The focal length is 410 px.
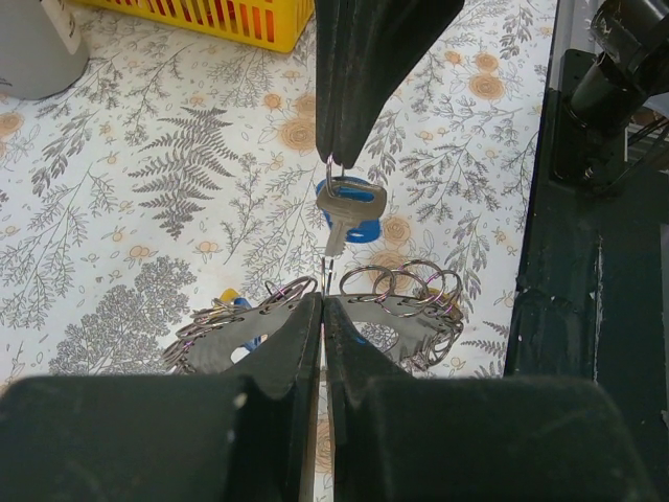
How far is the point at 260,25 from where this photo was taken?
1.435 feet

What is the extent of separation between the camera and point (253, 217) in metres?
0.377

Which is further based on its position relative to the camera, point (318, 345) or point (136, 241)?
point (136, 241)

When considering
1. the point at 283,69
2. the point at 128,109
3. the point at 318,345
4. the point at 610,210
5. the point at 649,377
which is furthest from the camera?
the point at 283,69

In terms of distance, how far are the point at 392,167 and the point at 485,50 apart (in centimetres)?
21.7

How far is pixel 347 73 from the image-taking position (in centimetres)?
11.7

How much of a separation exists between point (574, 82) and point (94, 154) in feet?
1.710

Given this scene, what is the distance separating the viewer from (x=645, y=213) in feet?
1.288

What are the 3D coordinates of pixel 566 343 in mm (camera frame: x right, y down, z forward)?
(198, 73, 336)

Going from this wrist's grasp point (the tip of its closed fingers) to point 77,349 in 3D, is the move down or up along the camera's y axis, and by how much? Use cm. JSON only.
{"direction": "down", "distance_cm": 5.7}

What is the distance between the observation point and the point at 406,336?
0.591ft

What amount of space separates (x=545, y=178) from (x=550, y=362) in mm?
185

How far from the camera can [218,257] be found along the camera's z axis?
0.358 m

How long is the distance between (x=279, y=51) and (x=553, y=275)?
0.376 metres

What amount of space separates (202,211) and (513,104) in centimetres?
35.3

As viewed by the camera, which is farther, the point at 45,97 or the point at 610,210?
the point at 45,97

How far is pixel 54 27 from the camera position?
0.398 m

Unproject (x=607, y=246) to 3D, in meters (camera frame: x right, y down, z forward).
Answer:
(0.261, -0.008, 0.375)

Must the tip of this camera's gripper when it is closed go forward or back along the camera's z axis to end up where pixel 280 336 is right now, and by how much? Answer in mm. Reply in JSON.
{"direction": "back", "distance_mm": 47}

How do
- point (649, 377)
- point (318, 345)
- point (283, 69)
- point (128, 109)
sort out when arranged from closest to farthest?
point (318, 345)
point (649, 377)
point (128, 109)
point (283, 69)

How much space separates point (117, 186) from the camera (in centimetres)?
38.6

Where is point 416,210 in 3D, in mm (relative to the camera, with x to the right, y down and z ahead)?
(85, -41, 385)

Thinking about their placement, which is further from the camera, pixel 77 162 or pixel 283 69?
pixel 283 69

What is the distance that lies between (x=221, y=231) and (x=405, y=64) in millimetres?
263

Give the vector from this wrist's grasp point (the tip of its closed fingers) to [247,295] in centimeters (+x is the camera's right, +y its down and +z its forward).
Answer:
(-6.5, 1.6, 19.4)

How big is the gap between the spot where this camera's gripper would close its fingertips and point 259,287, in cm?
20.5

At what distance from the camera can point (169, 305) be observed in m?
0.337
